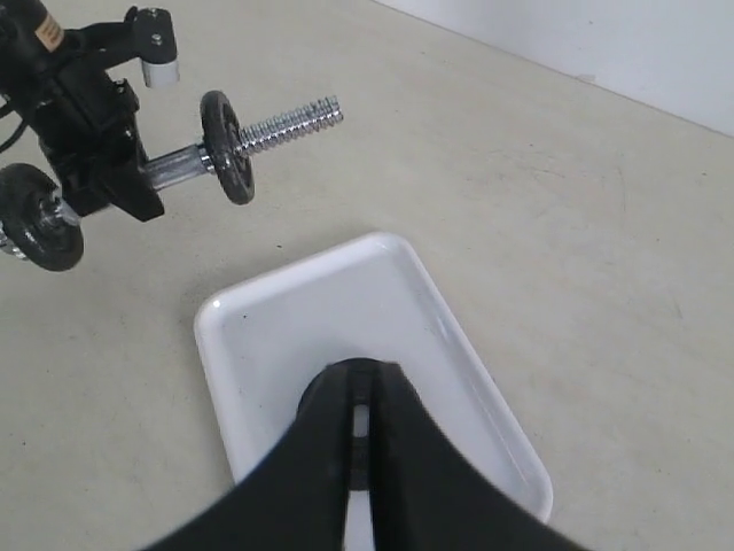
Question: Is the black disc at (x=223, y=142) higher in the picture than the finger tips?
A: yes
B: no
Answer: A

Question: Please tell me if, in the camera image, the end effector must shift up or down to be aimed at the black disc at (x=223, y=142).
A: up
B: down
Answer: A

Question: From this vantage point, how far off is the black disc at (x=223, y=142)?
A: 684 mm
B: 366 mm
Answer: B

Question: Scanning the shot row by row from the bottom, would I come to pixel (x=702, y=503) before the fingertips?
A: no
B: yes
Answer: B

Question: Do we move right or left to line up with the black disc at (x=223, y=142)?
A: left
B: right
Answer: A

